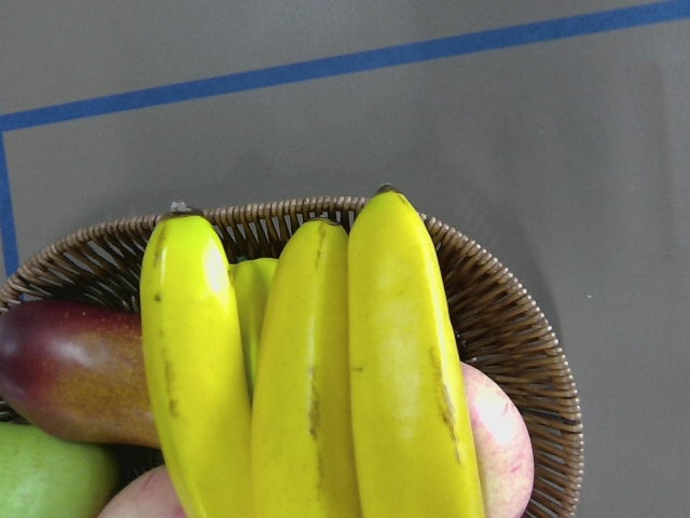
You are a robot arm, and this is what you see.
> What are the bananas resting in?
A woven basket
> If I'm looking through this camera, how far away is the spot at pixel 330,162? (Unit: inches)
10.7 inches.
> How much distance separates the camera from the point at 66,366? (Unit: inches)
8.8 inches.
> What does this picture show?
It shows a wicker basket of bananas and other fruit on a grey surface marked with blue tape.
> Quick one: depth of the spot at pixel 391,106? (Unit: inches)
10.5 inches.
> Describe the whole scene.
A brown woven basket sits on a plain grey surface and holds several pieces of fruit, with yellow bananas lying on top. Around the bananas are a dark red and orange-brown fruit, a green fruit and some pinkish round fruit. Strips of blue tape run across the grey surface beyond the basket.
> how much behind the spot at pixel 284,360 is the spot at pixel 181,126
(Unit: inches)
4.0 inches.
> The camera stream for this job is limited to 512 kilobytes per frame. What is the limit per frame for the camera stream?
512 kilobytes
